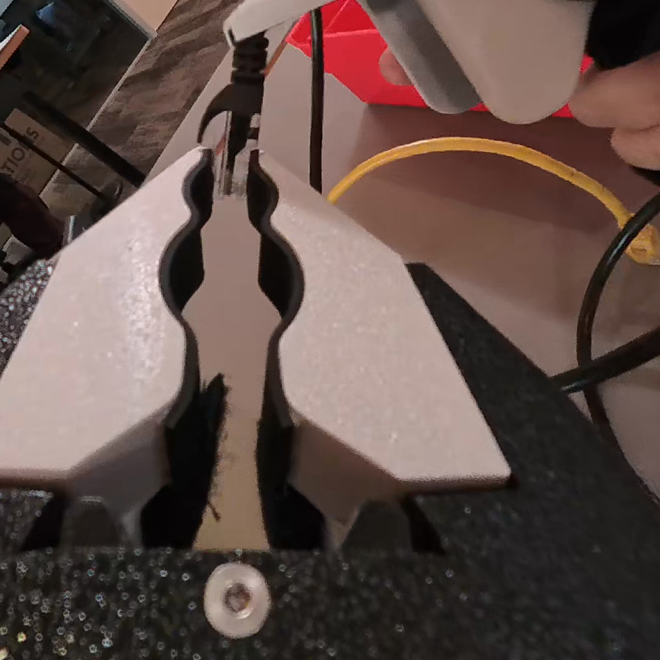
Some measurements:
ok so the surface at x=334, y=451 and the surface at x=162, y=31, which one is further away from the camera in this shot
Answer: The surface at x=162, y=31.
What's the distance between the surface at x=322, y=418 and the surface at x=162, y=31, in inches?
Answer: Approx. 180.0 in.
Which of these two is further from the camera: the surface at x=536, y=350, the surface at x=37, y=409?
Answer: The surface at x=536, y=350.
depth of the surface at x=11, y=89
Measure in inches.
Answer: Approx. 59.8 in.
